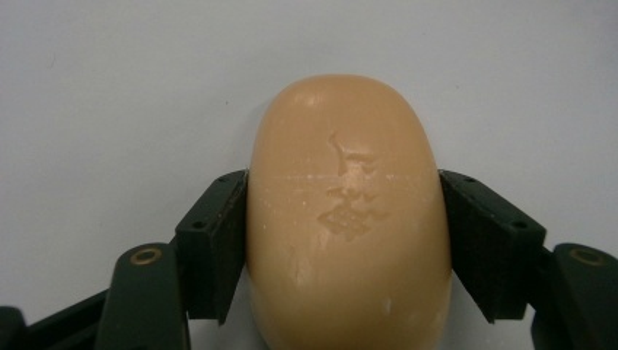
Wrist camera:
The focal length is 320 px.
distance from camera to pixel (467, 37)? No need to be exact. 0.14 metres
What's the depth of pixel (244, 235) in this frame? No need to be exact. 0.08 metres
Estimate the camera's range to the peach soap bar at (349, 219). No need to be exact. 0.07 metres
